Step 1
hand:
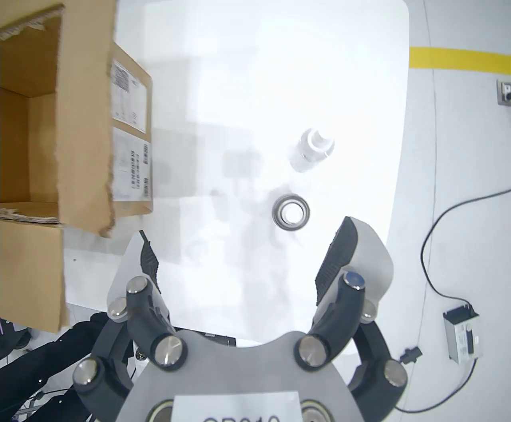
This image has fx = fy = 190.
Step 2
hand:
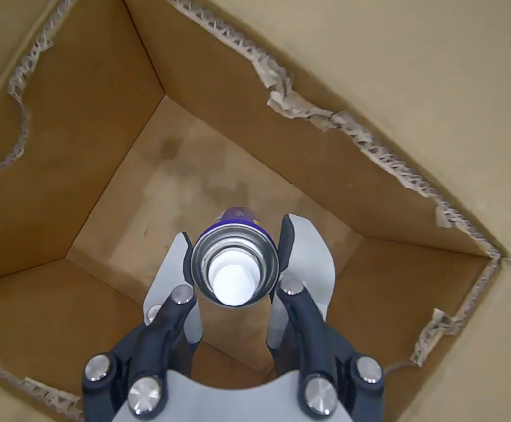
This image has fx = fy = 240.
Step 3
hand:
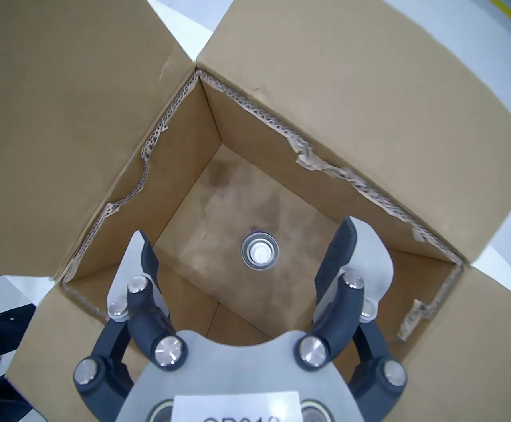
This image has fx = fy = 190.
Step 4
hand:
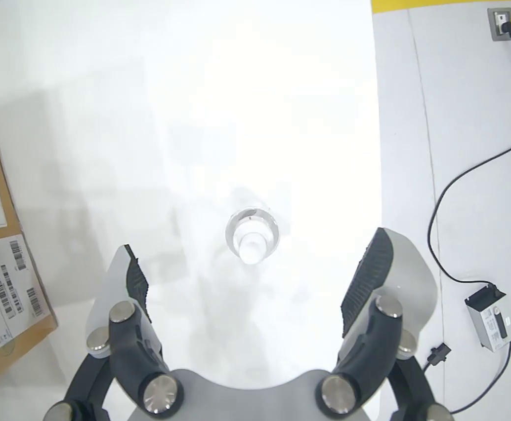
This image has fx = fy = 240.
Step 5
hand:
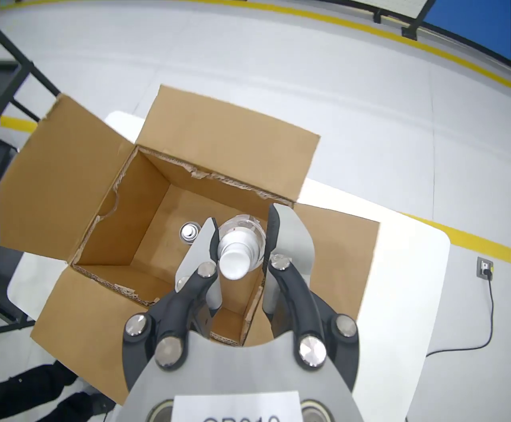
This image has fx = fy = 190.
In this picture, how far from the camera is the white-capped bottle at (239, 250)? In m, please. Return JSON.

{"answer_m": 0.100}

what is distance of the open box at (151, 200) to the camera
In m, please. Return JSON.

{"answer_m": 0.442}

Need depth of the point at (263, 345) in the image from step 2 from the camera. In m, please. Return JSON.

{"answer_m": 0.290}

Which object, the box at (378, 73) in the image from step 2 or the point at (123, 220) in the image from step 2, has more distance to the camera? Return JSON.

{"answer": "point at (123, 220) in the image from step 2"}

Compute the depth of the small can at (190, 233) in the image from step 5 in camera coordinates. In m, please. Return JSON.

{"answer_m": 0.351}

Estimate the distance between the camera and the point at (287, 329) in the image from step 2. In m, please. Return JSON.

{"answer_m": 0.084}

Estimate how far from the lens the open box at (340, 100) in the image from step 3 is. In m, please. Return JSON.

{"answer_m": 0.159}

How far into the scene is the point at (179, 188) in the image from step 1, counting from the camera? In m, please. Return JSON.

{"answer_m": 0.341}

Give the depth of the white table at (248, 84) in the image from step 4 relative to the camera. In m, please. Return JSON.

{"answer_m": 0.243}

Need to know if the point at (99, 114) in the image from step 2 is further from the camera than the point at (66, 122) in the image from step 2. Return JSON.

{"answer": true}

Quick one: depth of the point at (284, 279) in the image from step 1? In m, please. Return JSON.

{"answer_m": 0.324}

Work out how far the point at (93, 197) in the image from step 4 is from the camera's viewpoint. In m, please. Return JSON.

{"answer_m": 0.259}

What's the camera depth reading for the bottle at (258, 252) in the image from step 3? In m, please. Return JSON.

{"answer_m": 0.302}

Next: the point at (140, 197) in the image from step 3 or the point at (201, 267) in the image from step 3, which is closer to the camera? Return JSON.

{"answer": "point at (140, 197) in the image from step 3"}

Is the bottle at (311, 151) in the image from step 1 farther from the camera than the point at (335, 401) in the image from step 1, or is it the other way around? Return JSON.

{"answer": "bottle at (311, 151) in the image from step 1"}

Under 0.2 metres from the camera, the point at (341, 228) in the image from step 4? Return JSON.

{"answer": false}

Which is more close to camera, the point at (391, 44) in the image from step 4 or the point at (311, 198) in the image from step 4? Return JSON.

{"answer": "point at (311, 198) in the image from step 4"}

